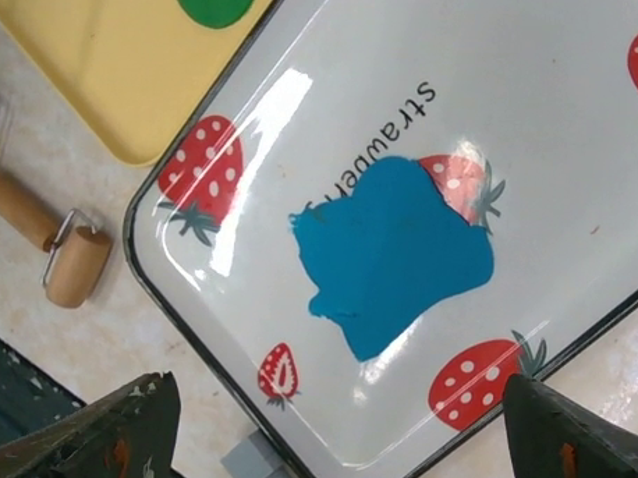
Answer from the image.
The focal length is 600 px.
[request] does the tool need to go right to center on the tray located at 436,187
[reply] yes
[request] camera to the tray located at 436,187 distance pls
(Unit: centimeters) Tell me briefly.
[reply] The depth is 34.9 centimeters.
